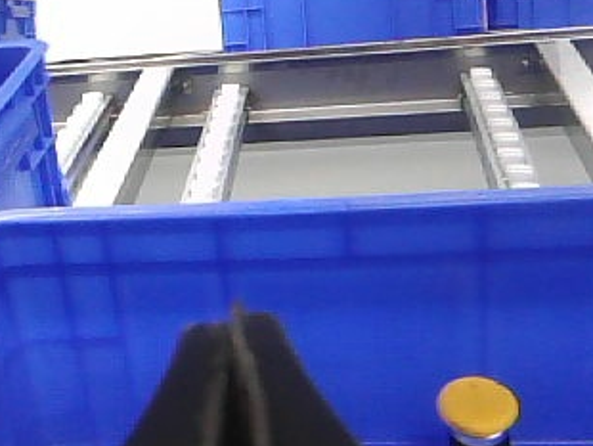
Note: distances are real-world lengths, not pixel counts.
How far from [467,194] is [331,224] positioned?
0.241 ft

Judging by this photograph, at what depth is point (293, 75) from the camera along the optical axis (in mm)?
1190

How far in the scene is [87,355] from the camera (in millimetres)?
558

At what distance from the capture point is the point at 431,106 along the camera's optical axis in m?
1.175

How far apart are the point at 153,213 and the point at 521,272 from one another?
0.199 metres

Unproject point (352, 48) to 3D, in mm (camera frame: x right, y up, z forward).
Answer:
(72, 221, 1191)

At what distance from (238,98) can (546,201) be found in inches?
27.02

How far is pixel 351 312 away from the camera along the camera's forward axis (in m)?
0.535

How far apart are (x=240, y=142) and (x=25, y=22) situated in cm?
110.4

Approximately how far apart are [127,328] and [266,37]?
110.2 cm

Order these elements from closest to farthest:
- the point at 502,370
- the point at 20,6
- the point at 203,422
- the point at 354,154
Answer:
the point at 203,422, the point at 502,370, the point at 354,154, the point at 20,6

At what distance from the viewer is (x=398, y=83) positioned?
118.9 centimetres

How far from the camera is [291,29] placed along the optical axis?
1.578m

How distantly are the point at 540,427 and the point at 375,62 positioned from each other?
0.693m

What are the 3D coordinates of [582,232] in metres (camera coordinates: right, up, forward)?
(0.147, -0.004, 0.506)

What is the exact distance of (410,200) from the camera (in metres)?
0.509

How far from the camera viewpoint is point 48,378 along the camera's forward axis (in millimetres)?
567

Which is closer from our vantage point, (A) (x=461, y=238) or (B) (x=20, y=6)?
(A) (x=461, y=238)

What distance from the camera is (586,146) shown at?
0.962 meters

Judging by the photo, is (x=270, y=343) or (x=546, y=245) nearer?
(x=270, y=343)

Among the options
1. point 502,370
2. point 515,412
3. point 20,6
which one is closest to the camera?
point 515,412

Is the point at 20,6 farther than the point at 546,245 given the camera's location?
Yes

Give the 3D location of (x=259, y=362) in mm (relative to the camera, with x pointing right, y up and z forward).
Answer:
(-4, -15, 102)
